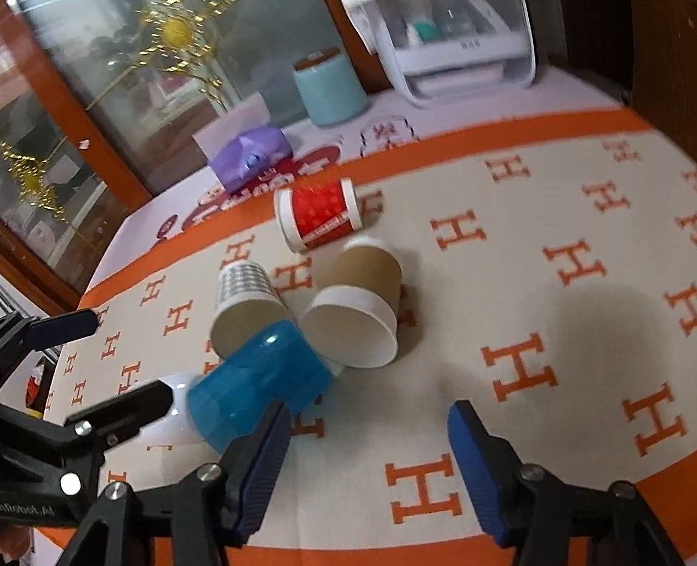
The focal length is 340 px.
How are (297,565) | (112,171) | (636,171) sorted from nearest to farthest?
(297,565) → (636,171) → (112,171)

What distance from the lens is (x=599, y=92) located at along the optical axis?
1.317ft

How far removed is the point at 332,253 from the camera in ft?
1.15

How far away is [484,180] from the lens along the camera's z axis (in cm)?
34.1

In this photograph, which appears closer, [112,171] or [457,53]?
[457,53]

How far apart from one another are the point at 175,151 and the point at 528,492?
898mm

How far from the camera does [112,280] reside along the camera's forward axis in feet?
1.88

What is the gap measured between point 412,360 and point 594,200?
0.25m

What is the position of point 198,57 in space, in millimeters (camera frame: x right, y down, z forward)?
(-327, -492, 549)

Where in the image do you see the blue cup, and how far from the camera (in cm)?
(259, 383), 21.7 cm

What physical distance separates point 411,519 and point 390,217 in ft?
0.94

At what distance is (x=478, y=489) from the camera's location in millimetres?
71

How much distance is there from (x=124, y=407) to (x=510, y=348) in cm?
23.9

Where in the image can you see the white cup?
(176,407)

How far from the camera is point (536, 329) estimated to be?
0.22m

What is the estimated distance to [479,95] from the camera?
480mm

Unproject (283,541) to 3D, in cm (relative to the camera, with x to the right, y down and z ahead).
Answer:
(-5.1, 18.6, 18.8)

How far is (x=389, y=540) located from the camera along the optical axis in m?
0.17

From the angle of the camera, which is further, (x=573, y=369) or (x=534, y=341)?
(x=534, y=341)
